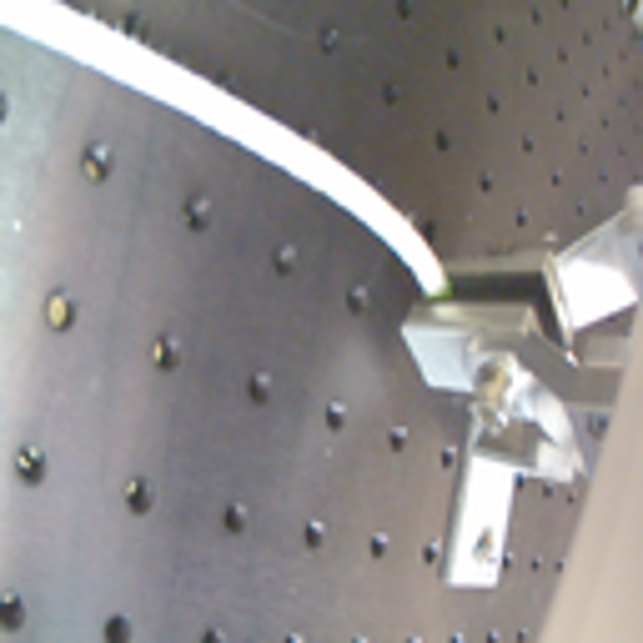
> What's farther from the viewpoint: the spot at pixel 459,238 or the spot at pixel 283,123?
spot at pixel 459,238
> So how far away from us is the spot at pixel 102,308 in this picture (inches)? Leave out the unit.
4.1
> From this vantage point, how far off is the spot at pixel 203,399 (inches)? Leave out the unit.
4.7
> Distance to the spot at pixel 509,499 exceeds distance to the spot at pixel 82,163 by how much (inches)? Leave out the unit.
3.6
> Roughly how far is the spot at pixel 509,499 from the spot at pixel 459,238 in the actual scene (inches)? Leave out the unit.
3.1
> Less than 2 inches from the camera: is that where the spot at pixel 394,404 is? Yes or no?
No.
